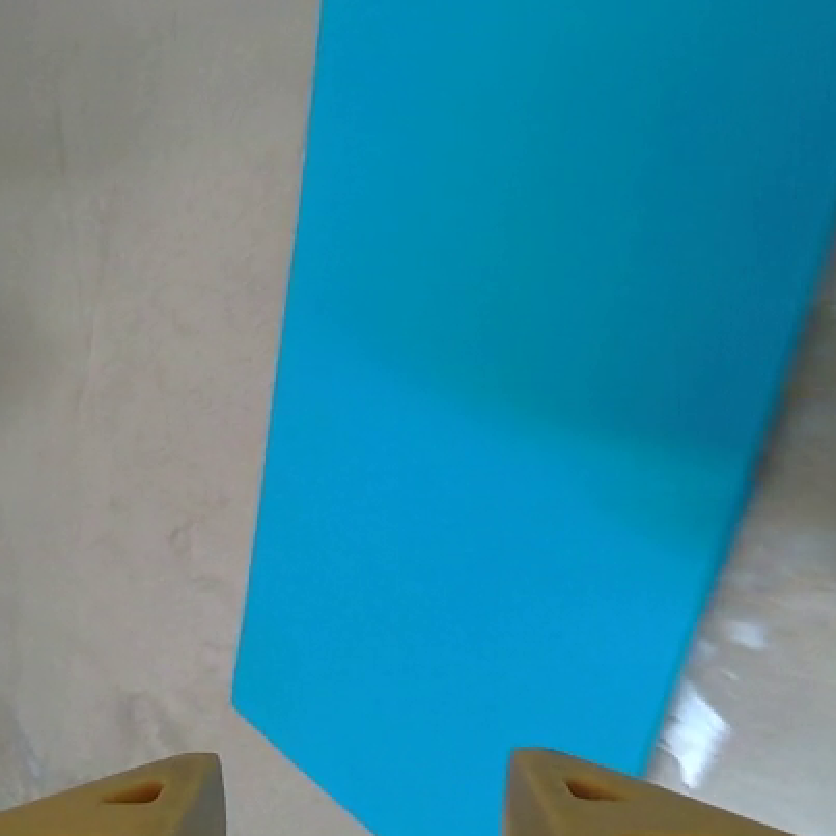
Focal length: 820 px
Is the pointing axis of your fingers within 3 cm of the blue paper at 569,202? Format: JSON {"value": false}
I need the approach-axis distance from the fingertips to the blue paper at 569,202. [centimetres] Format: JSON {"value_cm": 7.2}
